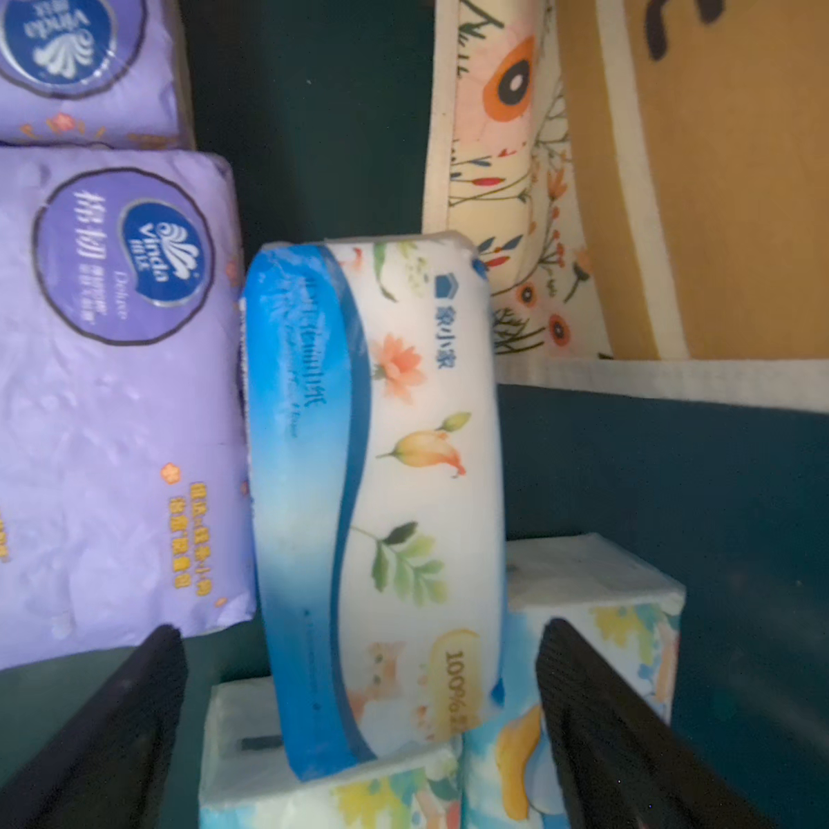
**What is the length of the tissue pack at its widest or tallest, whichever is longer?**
131 mm

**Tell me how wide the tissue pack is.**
67 mm

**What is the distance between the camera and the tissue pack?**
119 mm

